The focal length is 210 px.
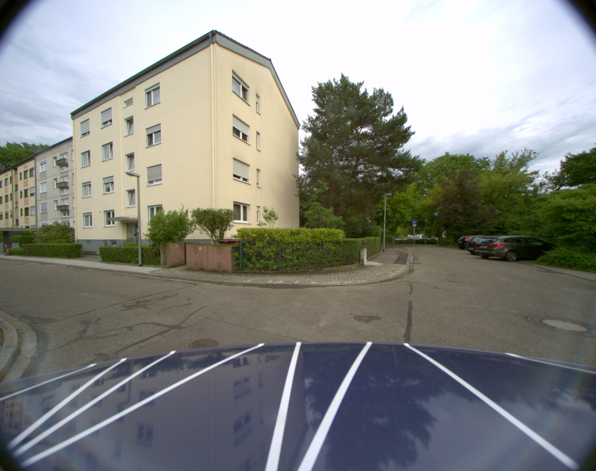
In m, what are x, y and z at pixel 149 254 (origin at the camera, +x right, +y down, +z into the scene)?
(-7.16, 0.81, 9.98)

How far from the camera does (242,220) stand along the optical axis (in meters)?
14.5

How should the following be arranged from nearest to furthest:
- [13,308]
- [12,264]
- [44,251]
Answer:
[13,308] < [12,264] < [44,251]

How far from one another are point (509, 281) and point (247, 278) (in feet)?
30.5

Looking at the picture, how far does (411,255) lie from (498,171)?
80.8 ft

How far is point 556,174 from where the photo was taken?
23953mm

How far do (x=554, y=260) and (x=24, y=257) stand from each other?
121ft

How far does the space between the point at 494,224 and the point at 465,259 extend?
15.4m

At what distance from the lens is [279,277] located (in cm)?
763

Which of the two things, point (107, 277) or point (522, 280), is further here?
point (107, 277)

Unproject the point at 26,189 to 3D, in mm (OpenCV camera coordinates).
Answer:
(-40940, -7178, 31381)

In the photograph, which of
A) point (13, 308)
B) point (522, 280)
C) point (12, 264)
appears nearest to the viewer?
point (13, 308)

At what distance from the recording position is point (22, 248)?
2007 cm

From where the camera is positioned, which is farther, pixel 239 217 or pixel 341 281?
pixel 239 217

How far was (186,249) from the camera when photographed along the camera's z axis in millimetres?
8825

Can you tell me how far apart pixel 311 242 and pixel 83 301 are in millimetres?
6880

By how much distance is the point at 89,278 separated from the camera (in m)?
8.70

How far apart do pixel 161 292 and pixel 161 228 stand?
191 inches

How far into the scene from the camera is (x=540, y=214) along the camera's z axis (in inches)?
465

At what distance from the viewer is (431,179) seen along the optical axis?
4319 centimetres

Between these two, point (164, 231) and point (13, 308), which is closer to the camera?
point (13, 308)

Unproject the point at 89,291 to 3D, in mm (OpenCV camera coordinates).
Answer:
(-6431, 1644, 6424)

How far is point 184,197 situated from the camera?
1317 cm
